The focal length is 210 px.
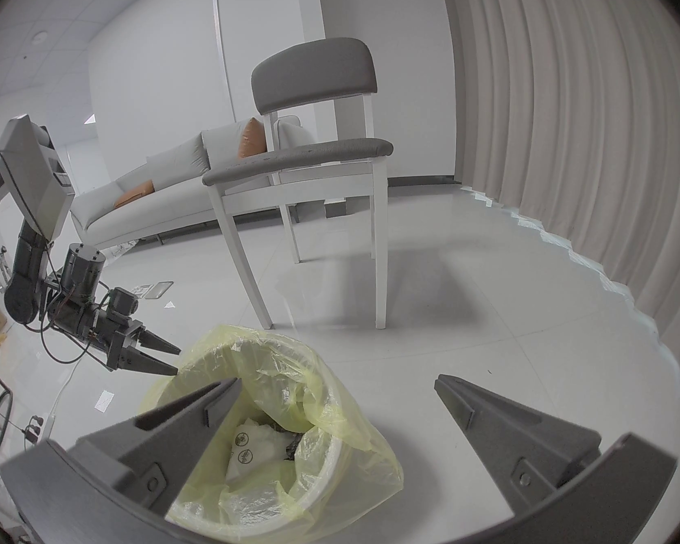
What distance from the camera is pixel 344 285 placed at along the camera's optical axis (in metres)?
0.744

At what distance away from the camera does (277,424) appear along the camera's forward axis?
0.306 m

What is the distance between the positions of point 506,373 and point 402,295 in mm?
370

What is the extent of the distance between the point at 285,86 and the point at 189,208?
112.8cm

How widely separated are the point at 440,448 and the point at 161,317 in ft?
3.280

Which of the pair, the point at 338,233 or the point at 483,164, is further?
the point at 483,164

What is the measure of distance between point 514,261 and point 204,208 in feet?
5.794

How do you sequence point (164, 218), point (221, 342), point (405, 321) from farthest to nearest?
point (164, 218) > point (405, 321) > point (221, 342)

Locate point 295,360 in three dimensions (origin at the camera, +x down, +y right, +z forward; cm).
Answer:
(10.4, -5.2, 23.3)

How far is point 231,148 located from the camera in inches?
56.67

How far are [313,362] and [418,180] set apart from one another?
7.121 feet

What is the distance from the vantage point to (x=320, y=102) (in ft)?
3.247

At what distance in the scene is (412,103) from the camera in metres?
1.530

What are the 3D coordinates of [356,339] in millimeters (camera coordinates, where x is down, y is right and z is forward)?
(177, 44, 539)

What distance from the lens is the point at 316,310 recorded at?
64.9cm

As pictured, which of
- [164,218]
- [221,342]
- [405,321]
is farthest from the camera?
[164,218]

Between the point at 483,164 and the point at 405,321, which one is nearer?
the point at 405,321

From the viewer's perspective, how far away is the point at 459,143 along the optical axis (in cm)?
167.7

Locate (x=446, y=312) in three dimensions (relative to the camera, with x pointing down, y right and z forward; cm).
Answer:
(11.7, 31.2, 57.6)

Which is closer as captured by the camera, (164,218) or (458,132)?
(164,218)

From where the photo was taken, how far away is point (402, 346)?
1.649ft

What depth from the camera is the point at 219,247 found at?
3.897 ft

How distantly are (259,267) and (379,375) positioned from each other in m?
0.705
